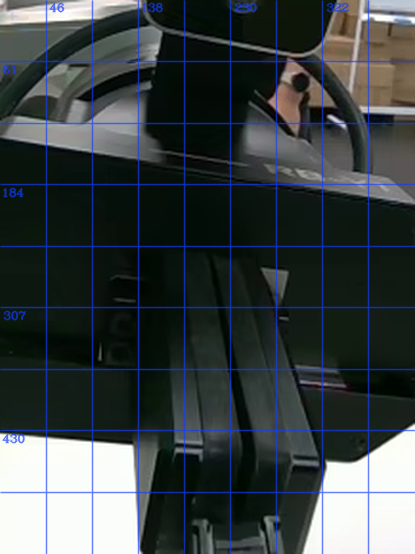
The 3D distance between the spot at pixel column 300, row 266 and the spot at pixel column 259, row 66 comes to 2.1 inches.
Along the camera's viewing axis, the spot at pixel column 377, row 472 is 27.5 inches out.
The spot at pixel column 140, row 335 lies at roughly 6.3 inches from the camera.
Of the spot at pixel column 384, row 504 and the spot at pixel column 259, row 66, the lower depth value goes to the spot at pixel column 259, row 66.
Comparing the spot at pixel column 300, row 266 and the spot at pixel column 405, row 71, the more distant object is the spot at pixel column 405, row 71.
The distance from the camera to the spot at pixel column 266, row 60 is 7.0 inches.
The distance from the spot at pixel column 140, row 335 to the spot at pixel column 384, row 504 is 21.9 inches.
